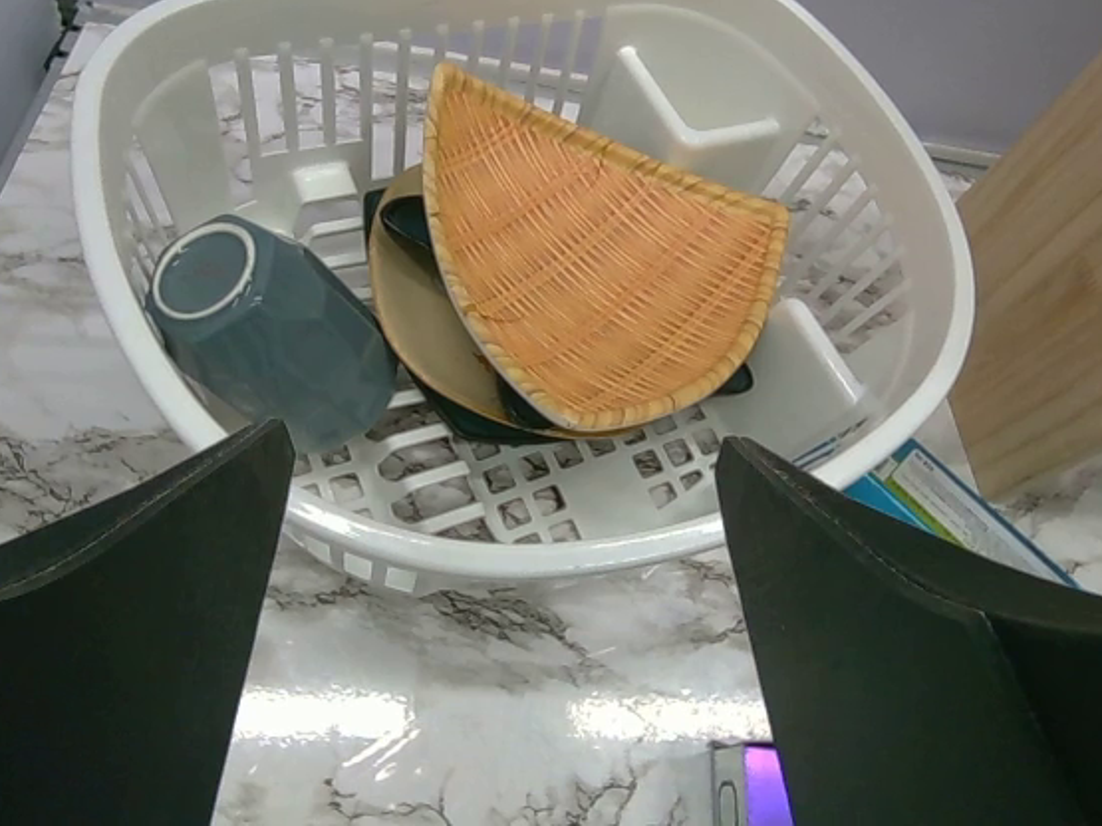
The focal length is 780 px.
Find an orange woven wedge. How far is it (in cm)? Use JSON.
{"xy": [612, 278], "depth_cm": 44.9}
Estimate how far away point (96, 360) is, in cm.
43.6
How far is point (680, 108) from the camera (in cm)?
50.7
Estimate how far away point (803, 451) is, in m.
0.415
